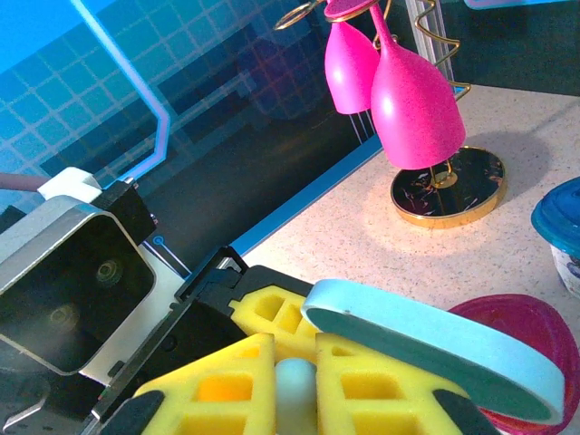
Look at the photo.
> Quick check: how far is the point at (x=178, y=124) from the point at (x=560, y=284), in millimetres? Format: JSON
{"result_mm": 545}
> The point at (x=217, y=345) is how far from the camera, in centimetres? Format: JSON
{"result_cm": 15.2}
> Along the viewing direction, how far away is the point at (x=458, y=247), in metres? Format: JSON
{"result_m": 0.443}
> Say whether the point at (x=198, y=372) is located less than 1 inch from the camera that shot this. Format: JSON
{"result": false}
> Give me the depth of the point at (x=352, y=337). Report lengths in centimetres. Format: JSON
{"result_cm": 10.3}
